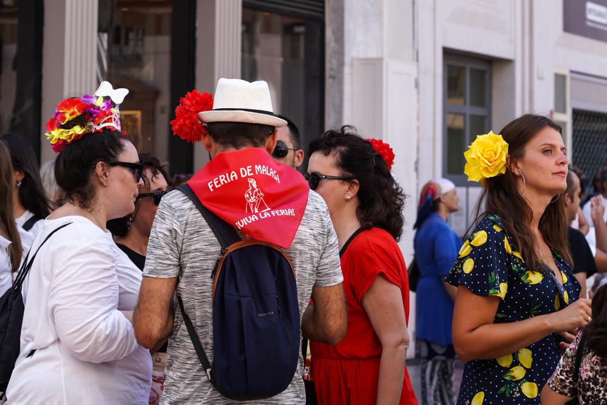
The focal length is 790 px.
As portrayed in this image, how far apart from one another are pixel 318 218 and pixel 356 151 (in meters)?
1.03

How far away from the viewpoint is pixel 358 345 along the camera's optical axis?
3.24 m

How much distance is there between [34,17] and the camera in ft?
22.8

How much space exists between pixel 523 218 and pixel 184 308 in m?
1.54

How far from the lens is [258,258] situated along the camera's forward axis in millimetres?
2404

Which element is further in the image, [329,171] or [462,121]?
[462,121]

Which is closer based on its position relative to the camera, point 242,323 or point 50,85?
point 242,323

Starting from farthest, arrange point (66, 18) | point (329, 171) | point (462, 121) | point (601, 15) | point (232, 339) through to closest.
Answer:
1. point (601, 15)
2. point (462, 121)
3. point (66, 18)
4. point (329, 171)
5. point (232, 339)

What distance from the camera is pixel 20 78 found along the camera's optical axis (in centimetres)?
706

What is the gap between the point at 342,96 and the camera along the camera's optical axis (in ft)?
29.5

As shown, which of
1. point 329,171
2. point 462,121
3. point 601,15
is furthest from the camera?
point 601,15

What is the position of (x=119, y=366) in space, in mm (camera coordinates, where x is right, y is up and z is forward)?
(-674, -602, 2904)

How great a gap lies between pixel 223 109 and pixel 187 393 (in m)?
0.90

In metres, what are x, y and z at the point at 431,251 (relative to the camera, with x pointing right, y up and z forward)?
(1.12, -0.42, 6.91)

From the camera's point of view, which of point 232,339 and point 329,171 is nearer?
point 232,339

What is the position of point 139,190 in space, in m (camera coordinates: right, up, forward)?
(-0.88, 0.06, 4.25)

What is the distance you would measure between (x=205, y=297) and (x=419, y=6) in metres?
8.01

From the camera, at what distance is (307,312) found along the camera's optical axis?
277 cm

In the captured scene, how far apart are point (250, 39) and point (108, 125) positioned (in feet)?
18.8

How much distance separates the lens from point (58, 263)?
272 cm

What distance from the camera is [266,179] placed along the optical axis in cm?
243

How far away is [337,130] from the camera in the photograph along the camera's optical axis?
12.4 feet

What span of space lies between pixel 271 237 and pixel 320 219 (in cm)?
29
